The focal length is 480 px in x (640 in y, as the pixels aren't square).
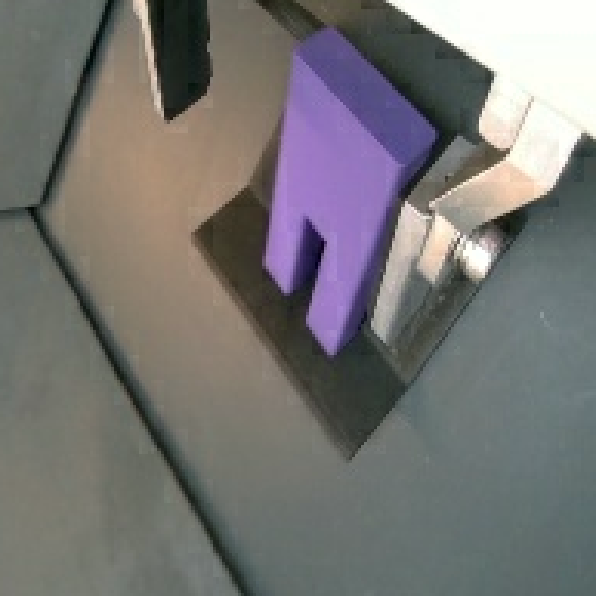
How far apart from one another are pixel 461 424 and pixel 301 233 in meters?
0.102

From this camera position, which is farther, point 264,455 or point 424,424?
point 264,455

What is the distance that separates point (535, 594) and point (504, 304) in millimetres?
98

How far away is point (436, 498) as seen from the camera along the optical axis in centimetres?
24.3

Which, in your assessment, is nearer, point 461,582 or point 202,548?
point 461,582

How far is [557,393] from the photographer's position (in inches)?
8.43

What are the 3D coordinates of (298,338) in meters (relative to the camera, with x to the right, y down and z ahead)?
(0.000, 0.015, 0.241)

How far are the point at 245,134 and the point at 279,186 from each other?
78mm

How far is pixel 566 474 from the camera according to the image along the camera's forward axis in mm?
215

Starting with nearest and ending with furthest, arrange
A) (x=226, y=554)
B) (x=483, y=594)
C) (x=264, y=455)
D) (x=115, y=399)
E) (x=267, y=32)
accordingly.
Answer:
(x=483, y=594)
(x=267, y=32)
(x=264, y=455)
(x=226, y=554)
(x=115, y=399)

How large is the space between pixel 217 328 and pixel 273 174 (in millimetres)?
84

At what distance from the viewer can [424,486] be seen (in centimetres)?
24.5

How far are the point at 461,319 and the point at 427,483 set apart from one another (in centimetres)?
6.4

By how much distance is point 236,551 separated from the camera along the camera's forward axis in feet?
1.013

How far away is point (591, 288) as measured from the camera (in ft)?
0.673

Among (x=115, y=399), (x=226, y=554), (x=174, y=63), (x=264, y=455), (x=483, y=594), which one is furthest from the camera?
(x=115, y=399)

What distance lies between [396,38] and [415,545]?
0.188 metres

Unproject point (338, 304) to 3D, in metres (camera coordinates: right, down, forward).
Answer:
(0.017, 0.002, 0.212)

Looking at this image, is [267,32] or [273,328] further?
[267,32]

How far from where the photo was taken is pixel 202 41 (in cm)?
15.1

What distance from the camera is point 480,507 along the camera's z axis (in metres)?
0.233

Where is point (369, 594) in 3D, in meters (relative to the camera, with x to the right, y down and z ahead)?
(0.038, 0.120, 0.265)

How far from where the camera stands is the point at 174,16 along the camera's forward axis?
0.465 ft
